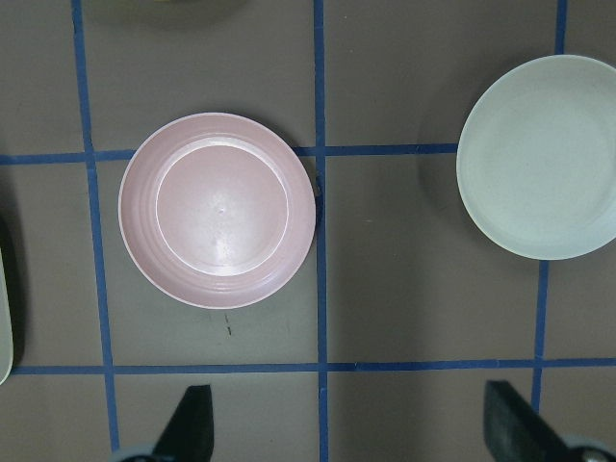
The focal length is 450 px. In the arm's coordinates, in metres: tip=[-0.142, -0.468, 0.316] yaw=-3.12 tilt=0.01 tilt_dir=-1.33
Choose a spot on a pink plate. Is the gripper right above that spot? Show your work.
Pink plate: at (218, 210)
Where the gripper would land: (325, 254)
Offset right in the image ~ -0.113 m
Offset up in the image ~ 0.051 m
Image right, in the arm's axes = (cos(yaw), sin(yaw)) = (cos(-3.12), sin(-3.12)) = (-1.000, -0.022)
Image up, in the arm's axes = (-sin(yaw), cos(yaw)) = (0.022, -1.000)
Move = offset right * image right + offset up * image up = -0.113 * (-1.000, -0.022) + 0.051 * (0.022, -1.000) = (0.114, -0.049) m
New position = tip + move = (-0.142, -0.468) + (0.114, -0.049) = (-0.028, -0.517) m
Distance to move = sqrt(0.114**2 + (-0.049)**2) = 0.124 m
Lined up (within 0.02 m)? 0.124 >= 0.02, so no
